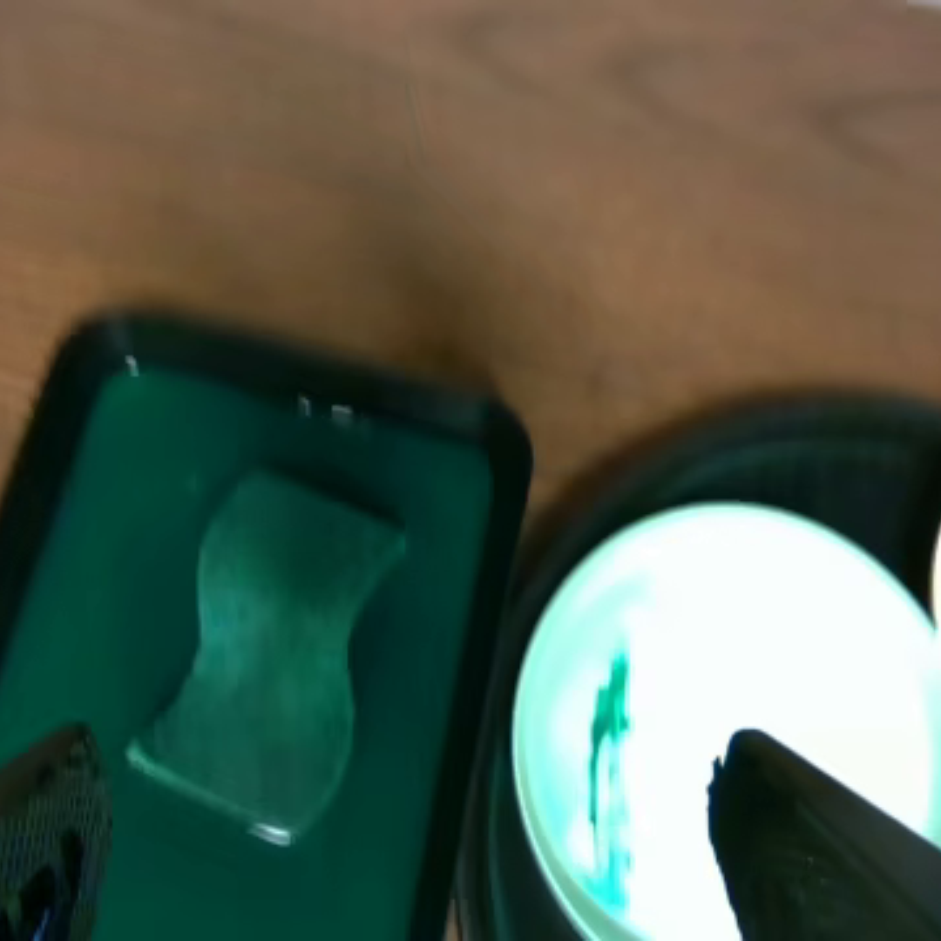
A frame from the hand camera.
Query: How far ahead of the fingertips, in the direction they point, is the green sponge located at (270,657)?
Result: 17.5 cm.
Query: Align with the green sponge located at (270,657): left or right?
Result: Left.
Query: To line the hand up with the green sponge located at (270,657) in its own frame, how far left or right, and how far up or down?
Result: Left: 5.0 cm / down: 12.2 cm.
